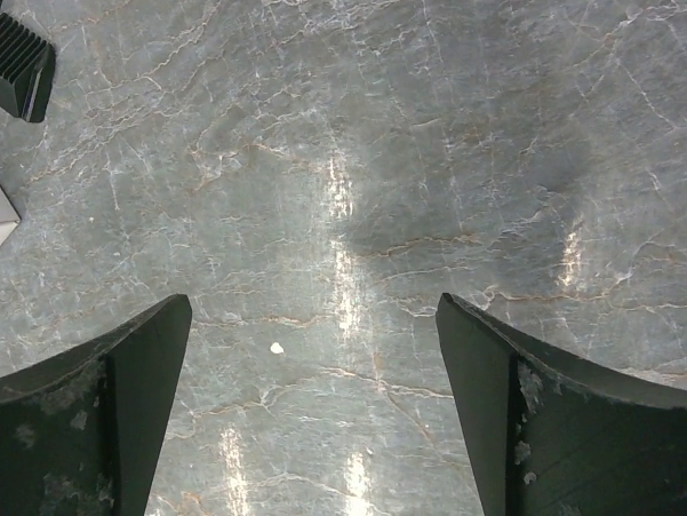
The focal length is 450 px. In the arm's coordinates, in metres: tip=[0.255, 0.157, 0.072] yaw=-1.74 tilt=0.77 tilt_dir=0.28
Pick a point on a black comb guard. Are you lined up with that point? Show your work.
Black comb guard: pixel (13, 61)
Going straight down, the gripper lands at: (367, 264)
Gap right in the image: about -0.200 m
Gap up in the image: about 0.103 m
Image right, in the arm's axes = (cos(yaw), sin(yaw)) = (cos(-1.74), sin(-1.74)) = (-0.168, -0.986)
Image up, in the arm's axes = (-sin(yaw), cos(yaw)) = (0.986, -0.168)
Move = gap right * image right + gap up * image up = -0.200 * (-0.168, -0.986) + 0.103 * (0.986, -0.168) = (0.135, 0.180) m
New position = tip + move = (0.255, 0.157) + (0.135, 0.180) = (0.390, 0.337) m
Length of the move = sqrt(0.135^2 + 0.180^2) = 0.225 m
Lined up (within 0.02 m)? 0.225 >= 0.02, so no
